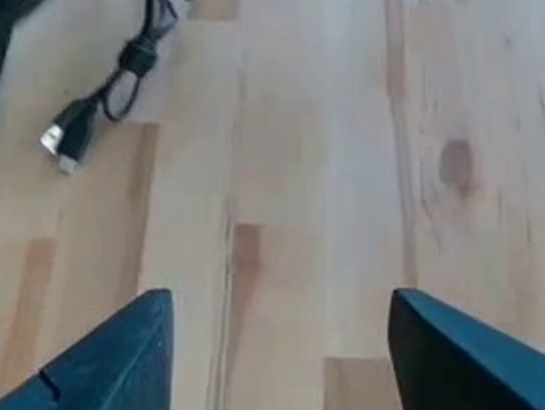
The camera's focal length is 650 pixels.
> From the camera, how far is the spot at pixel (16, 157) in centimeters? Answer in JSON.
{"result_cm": 33.7}
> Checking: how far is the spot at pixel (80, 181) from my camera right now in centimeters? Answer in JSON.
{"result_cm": 33.2}
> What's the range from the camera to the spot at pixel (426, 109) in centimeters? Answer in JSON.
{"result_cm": 35.3}
